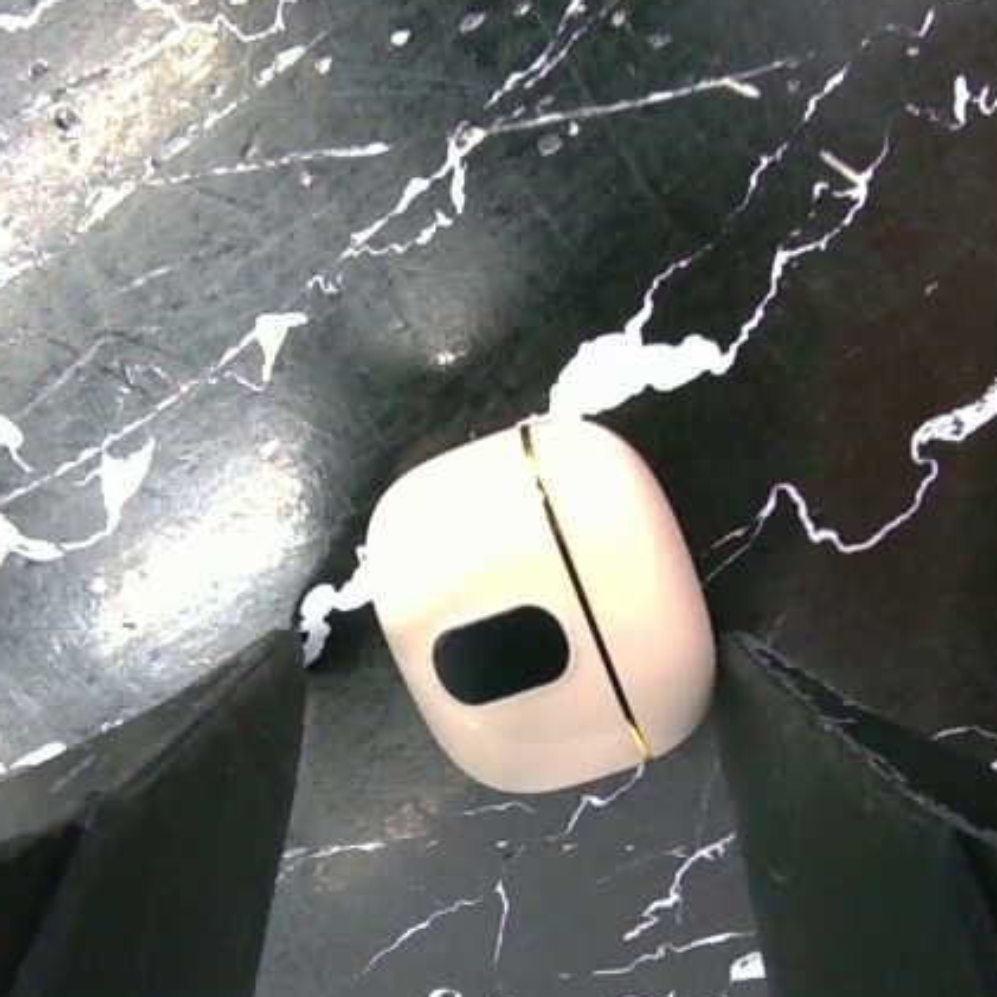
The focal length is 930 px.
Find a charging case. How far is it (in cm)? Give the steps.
Pixel: (536, 593)
Edge pixels: (475, 441), (608, 773)
Size in pixels = √((608 − 475)² + (773 − 441)²) = 358 px
Physical size ≈ 5.2 cm
Depth = focal length × physical size ÷ size in pixels = 930 × 5.2 ÷ 358 = 13.5 cm
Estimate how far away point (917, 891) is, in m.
0.071
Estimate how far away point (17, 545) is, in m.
0.150
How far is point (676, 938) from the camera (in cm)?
16.7
